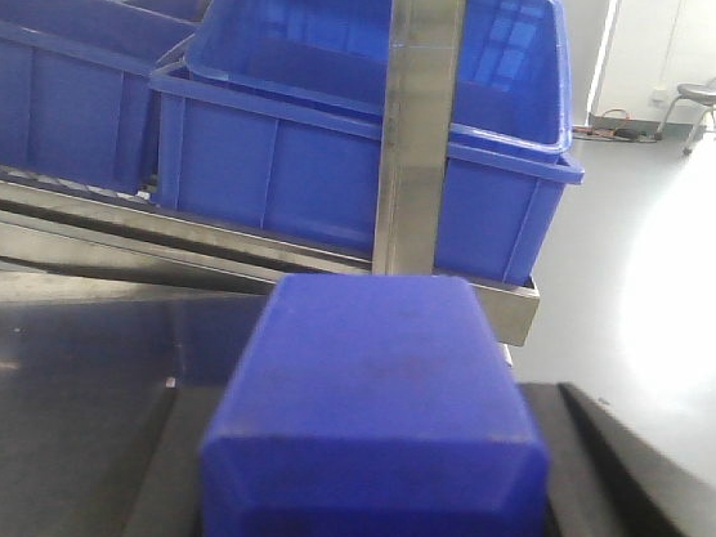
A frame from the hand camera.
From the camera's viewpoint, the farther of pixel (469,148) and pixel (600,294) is pixel (600,294).
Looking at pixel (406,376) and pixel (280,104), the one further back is pixel (280,104).
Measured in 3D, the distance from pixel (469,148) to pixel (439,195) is 3 in.
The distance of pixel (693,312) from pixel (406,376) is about 96 in.
